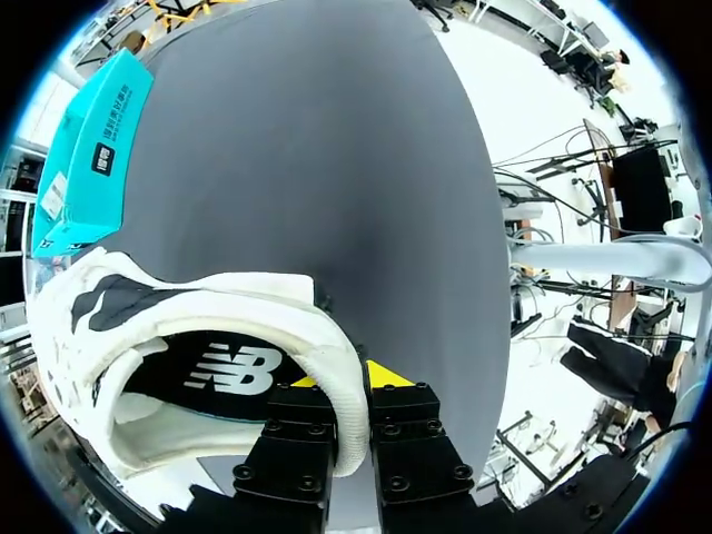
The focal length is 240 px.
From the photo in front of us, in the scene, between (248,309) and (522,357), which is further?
(522,357)

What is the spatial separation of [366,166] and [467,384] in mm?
392

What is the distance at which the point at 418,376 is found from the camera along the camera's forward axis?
332 mm

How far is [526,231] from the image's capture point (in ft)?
3.011

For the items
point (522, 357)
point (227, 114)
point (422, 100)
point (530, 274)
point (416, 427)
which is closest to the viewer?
point (416, 427)

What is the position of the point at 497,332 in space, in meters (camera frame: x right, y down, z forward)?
(0.249, 0.102, 0.343)

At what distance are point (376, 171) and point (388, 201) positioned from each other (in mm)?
47

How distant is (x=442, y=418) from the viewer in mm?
345

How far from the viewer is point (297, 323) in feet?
0.284

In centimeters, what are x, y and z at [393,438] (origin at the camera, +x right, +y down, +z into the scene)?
(1.3, 5.4, 6.2)

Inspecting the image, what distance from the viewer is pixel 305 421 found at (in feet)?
0.237

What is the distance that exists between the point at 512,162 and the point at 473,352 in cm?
148.4

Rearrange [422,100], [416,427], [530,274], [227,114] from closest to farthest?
[416,427], [227,114], [422,100], [530,274]

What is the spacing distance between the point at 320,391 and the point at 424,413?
40mm

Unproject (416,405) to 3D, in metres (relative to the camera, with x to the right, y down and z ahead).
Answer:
(0.022, 0.048, 0.073)

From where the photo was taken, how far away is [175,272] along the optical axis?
29.0cm

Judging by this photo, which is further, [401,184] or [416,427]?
[401,184]

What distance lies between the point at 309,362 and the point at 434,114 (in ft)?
1.340

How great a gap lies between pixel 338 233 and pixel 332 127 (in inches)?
6.44

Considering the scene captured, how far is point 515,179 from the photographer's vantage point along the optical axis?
29.18 inches

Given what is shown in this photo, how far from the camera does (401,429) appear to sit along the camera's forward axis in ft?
0.215

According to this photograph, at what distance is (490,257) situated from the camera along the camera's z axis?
0.333 meters

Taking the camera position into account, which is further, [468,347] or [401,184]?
[468,347]
